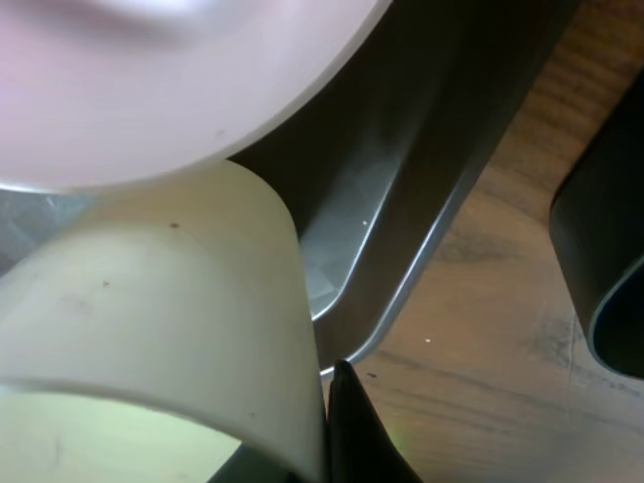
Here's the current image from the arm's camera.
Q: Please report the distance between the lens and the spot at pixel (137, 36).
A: 9.9 centimeters
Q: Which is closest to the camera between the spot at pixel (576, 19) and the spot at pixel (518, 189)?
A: The spot at pixel (576, 19)
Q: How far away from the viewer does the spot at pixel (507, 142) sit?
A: 12.1 centimeters
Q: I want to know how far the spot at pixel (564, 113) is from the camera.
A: 11.6 centimeters
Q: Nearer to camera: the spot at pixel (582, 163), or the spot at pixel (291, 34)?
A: The spot at pixel (291, 34)
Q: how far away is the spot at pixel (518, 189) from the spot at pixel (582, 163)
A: 1.8 centimeters
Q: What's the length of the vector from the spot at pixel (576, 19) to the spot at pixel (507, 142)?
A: 3.2 centimeters
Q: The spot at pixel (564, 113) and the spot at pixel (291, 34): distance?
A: 7.5 centimeters
